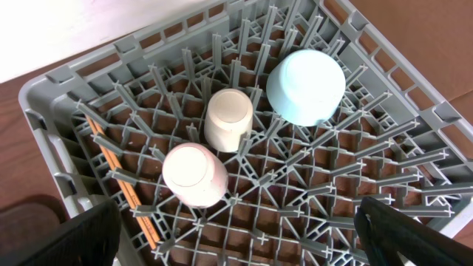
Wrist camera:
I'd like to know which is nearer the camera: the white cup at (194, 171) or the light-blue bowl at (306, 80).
white cup
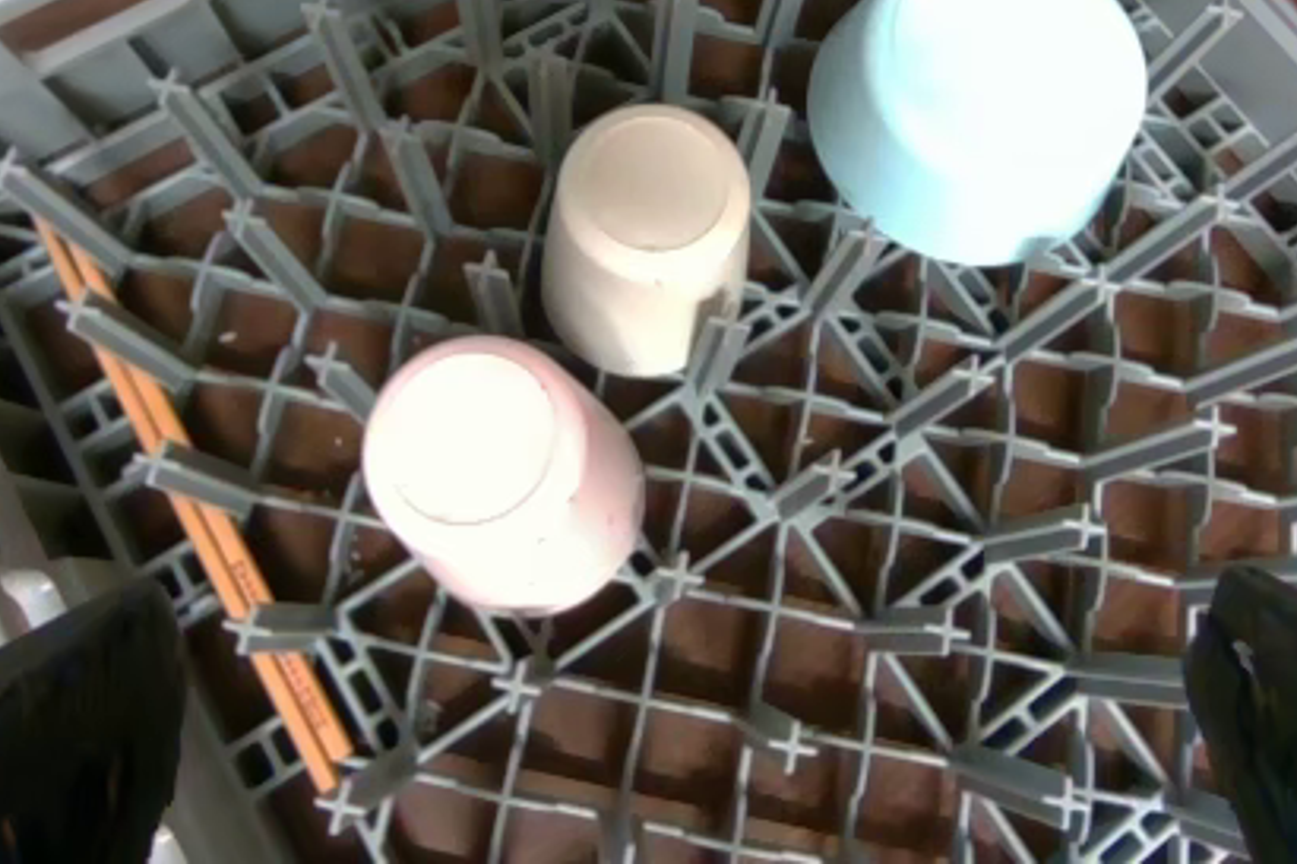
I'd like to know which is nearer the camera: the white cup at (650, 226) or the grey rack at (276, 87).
white cup
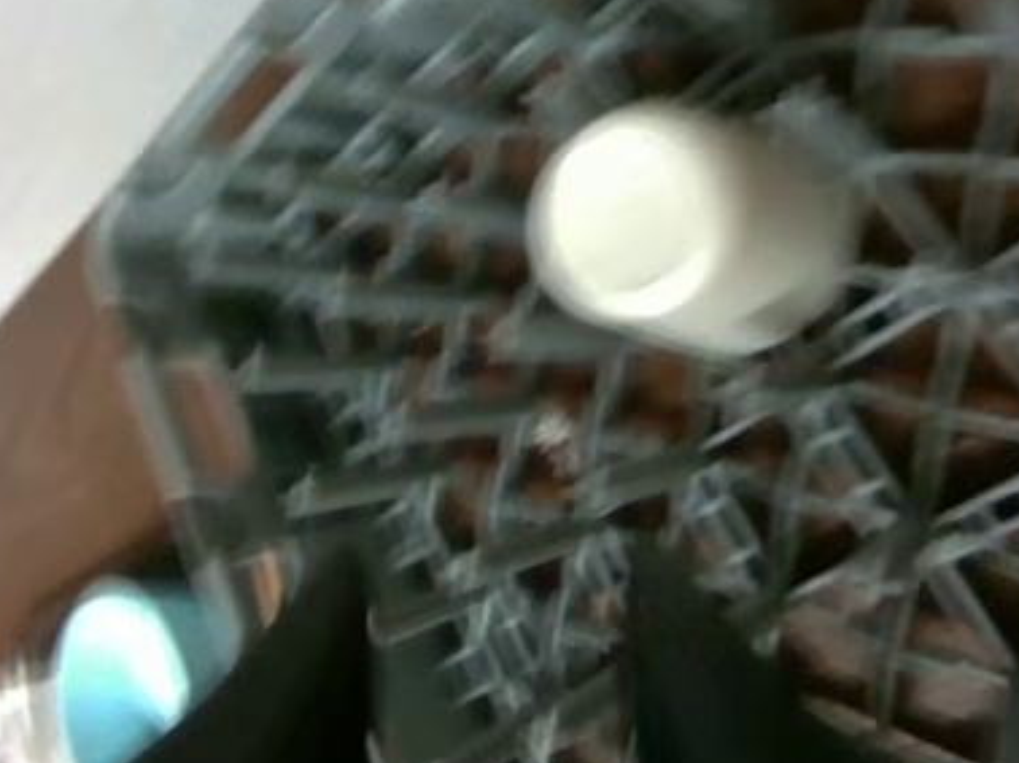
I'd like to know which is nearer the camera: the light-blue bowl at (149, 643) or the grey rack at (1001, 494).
grey rack
